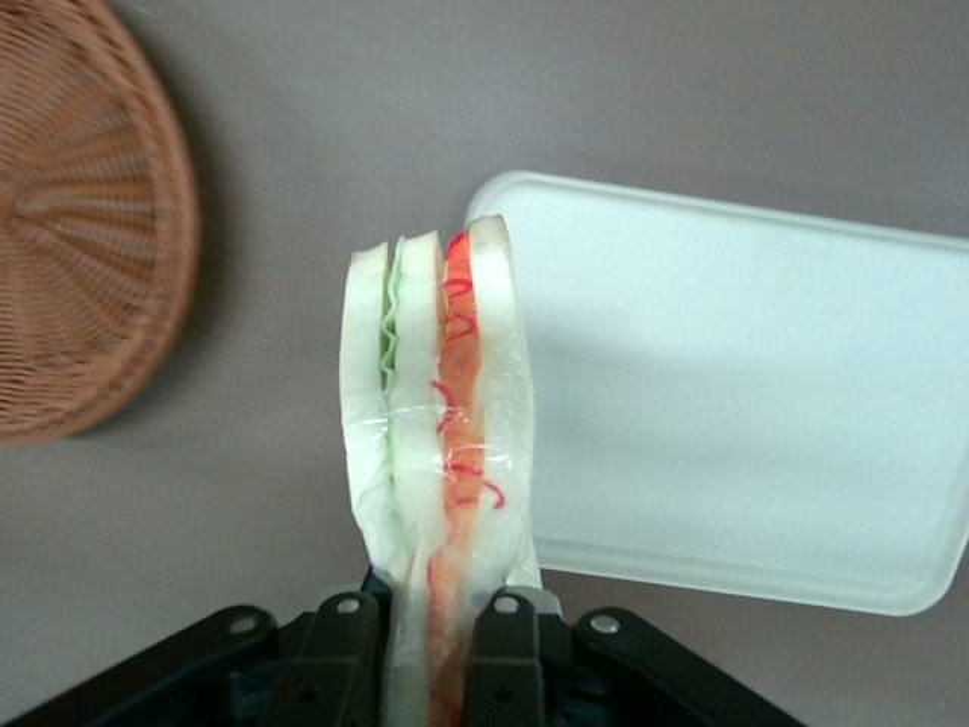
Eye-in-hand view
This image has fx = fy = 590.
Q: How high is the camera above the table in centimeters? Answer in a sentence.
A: The lens's height over the table is 38.3 centimeters.
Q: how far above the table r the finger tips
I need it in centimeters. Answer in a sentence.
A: The fingertips are 23.8 centimeters off the table.
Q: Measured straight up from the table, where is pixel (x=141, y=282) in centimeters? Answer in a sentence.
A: Relative to the table, the height of pixel (x=141, y=282) is 1.5 centimeters.
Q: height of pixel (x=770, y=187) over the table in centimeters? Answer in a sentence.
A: Relative to the table, the height of pixel (x=770, y=187) is 0.0 centimeters.
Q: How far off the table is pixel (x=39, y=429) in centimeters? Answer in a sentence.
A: Pixel (x=39, y=429) is 5.6 centimeters above the table.
